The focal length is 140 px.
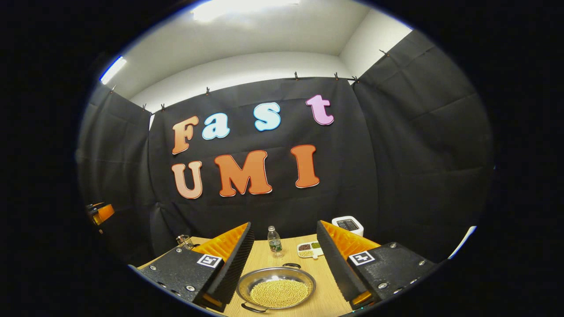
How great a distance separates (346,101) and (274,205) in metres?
1.027

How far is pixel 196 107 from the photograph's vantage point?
90.4 cm

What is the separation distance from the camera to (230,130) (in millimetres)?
887

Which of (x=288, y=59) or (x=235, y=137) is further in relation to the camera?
(x=288, y=59)

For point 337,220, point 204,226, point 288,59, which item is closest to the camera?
point 337,220

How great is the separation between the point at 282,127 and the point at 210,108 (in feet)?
1.920

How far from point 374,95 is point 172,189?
1.804 m

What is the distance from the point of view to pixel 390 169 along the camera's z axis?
75.0 cm

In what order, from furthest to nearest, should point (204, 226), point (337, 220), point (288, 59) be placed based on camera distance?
point (288, 59) → point (204, 226) → point (337, 220)

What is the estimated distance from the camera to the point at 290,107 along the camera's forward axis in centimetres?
91.7

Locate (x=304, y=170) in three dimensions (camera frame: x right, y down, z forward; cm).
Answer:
(13.2, 6.2, 86.5)

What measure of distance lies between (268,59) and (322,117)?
1.046 m

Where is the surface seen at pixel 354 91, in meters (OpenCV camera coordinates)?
(0.673, -0.753, 1.048)

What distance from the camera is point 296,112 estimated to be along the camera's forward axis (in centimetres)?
90.8

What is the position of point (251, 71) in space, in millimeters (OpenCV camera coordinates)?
(-314, -1037, 1119)

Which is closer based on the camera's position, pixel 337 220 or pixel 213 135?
pixel 337 220

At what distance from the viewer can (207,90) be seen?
0.952 metres

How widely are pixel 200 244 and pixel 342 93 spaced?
1642mm

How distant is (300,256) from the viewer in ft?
1.715

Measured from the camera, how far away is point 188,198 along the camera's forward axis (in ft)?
2.730

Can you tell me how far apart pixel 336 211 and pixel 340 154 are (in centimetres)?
42.8

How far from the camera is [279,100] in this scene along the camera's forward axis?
92.8cm
